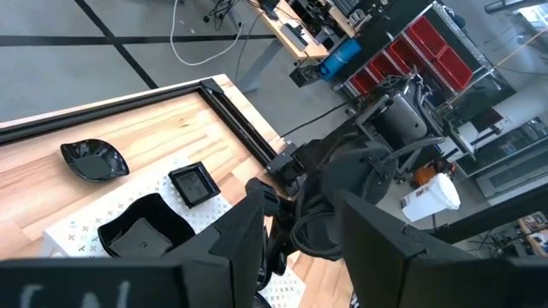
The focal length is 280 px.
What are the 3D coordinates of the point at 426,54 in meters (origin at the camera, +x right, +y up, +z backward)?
(2.101, 1.426, -3.835)

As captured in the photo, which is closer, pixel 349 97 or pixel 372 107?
pixel 372 107

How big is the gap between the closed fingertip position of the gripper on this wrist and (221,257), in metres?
0.056

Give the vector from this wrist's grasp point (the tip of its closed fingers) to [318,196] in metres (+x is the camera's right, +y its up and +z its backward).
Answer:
(0.040, -0.028, -0.220)

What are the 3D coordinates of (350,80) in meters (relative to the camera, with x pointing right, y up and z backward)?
(1.154, 1.174, -4.292)

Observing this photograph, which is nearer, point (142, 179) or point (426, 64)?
point (142, 179)

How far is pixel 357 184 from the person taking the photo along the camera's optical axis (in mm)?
276

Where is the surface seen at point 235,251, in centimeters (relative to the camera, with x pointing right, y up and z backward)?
(-0.9, -2.1, -6.2)

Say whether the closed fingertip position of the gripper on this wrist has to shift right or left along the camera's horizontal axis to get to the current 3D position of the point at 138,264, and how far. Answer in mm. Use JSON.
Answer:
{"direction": "left", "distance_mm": 27}

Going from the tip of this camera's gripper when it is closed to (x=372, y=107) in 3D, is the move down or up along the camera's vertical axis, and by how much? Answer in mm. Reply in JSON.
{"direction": "up", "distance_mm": 77}

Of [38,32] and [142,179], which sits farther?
[38,32]

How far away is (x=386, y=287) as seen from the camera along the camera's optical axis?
68 mm

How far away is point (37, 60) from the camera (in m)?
1.481

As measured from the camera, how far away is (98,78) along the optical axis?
66.07 inches

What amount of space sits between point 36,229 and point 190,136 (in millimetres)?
363

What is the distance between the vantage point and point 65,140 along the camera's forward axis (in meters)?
0.486

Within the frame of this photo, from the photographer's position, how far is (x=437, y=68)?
12.581 feet

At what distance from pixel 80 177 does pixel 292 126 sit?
8.073 ft

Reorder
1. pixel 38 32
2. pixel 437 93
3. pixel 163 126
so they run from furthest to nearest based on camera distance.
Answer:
pixel 437 93 > pixel 38 32 > pixel 163 126

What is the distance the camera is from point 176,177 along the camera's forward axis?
0.412m

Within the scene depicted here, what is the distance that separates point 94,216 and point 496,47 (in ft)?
16.895

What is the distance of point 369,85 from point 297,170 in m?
3.832

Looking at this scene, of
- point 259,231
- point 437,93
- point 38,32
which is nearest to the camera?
point 259,231

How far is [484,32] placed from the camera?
389.3 centimetres

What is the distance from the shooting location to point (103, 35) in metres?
1.903

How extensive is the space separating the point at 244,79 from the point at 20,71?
1583mm

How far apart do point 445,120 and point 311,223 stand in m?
4.044
